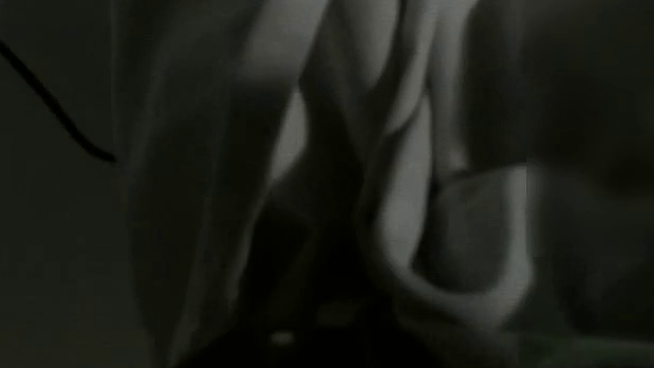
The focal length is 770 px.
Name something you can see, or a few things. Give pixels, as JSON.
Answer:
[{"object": "towel", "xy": [211, 35]}]

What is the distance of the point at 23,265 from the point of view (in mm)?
337

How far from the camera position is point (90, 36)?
0.998 feet

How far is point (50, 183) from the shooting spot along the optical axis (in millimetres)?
324

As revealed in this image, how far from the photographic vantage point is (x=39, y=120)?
31.4 centimetres
